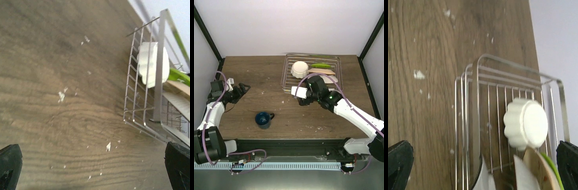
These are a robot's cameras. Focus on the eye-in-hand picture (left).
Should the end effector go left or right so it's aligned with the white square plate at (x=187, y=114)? Right
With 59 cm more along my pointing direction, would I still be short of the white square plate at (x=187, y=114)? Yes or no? No
